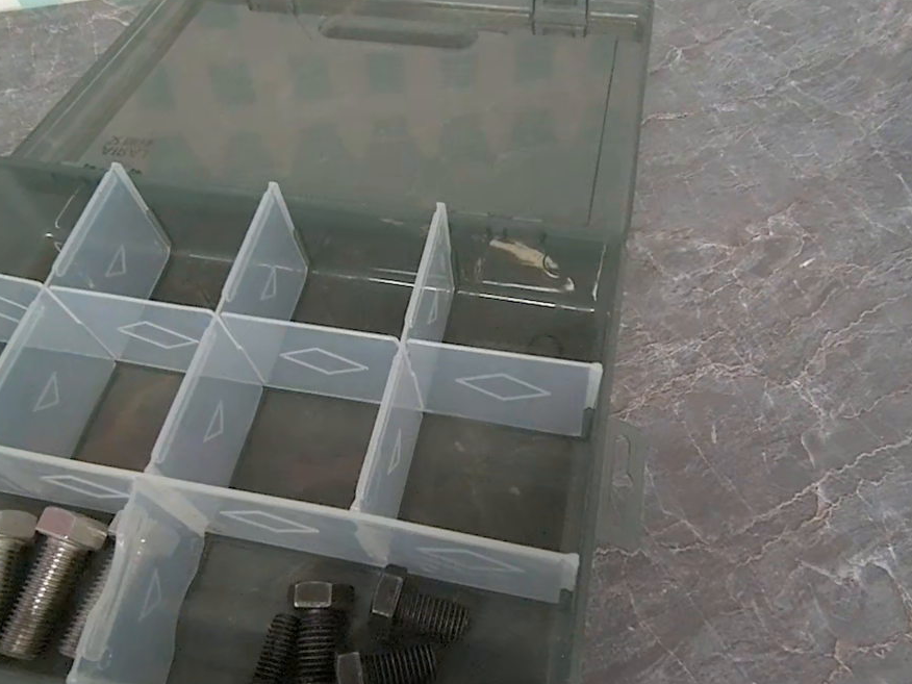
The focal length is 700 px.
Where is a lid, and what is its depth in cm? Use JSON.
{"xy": [381, 92], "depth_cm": 40.1}
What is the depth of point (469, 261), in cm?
31.2
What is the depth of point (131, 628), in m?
0.228
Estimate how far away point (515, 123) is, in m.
0.382
